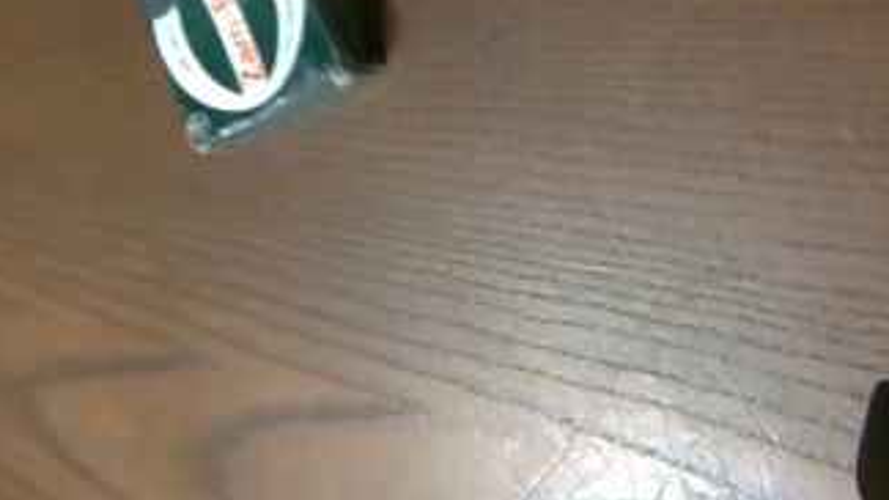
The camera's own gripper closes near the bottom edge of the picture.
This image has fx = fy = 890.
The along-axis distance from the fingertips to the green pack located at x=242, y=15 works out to 0.187 metres.
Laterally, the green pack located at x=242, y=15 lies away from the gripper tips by 0.042 metres to the left.
